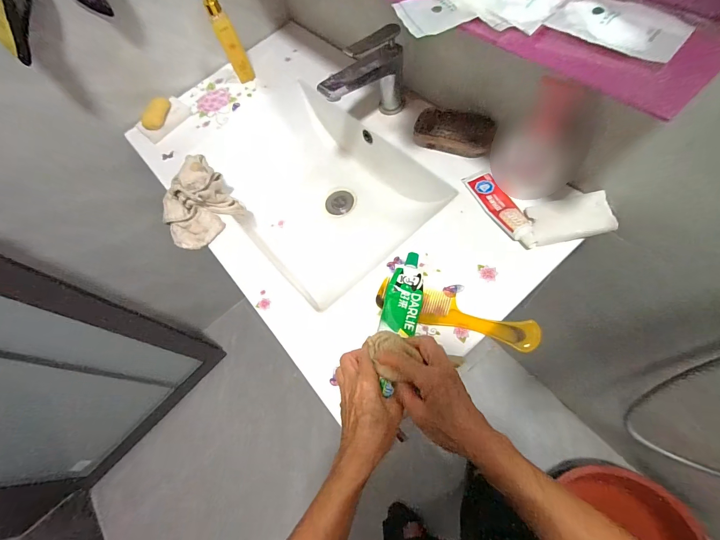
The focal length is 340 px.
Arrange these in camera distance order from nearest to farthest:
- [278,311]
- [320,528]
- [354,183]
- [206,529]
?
[320,528] < [278,311] < [354,183] < [206,529]

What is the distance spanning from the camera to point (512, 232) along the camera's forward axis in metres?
0.471

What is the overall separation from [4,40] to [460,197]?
2.354ft

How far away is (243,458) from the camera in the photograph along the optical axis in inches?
48.56

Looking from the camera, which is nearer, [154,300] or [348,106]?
[348,106]

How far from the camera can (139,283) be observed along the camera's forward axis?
3.695ft

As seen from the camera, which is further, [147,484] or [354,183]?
[147,484]

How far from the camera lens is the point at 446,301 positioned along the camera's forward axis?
0.464 metres

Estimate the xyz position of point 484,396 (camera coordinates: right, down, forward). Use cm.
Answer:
(44.8, 45.4, 123.7)

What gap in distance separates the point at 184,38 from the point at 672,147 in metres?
0.901

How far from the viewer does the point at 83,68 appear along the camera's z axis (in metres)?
0.673

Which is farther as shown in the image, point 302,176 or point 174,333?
point 174,333

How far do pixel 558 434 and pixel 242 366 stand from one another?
45.86 inches

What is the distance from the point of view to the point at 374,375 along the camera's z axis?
14.73 inches

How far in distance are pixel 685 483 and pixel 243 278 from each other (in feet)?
4.050

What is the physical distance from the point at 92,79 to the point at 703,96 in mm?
1012

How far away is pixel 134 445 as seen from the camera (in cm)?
119.6

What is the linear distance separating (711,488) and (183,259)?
1.643 metres

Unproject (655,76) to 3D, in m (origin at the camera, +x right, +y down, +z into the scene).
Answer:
(0.241, -0.157, 0.280)

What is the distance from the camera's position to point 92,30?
2.058 ft

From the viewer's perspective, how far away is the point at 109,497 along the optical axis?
3.800ft

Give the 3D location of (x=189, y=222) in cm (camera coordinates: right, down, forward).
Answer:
(-29.4, -8.3, 59.0)

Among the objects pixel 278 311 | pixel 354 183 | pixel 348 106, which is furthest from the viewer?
pixel 354 183
